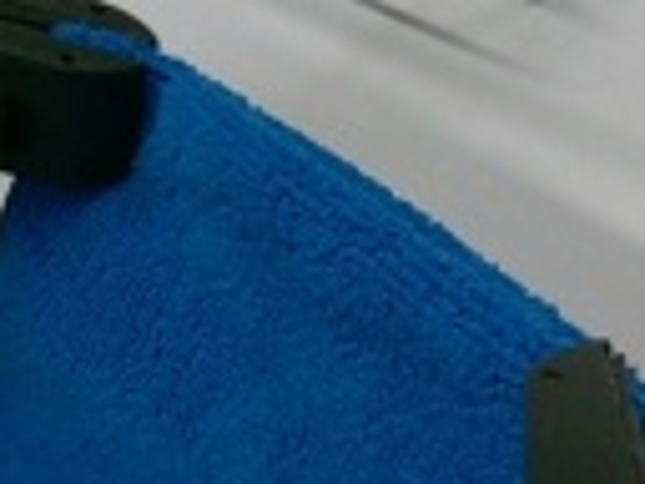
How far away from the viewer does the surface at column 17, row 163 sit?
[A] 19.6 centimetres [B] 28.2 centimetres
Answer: [A] 19.6 centimetres
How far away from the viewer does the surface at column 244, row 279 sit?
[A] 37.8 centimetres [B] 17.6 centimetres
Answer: [B] 17.6 centimetres
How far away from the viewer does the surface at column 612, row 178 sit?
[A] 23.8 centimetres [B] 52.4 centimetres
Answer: [A] 23.8 centimetres
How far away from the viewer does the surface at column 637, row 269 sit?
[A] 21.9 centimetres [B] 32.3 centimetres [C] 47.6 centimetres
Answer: [A] 21.9 centimetres
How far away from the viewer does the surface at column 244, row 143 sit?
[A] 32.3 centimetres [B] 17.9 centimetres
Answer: [B] 17.9 centimetres
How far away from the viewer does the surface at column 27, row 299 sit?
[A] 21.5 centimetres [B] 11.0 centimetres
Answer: [A] 21.5 centimetres
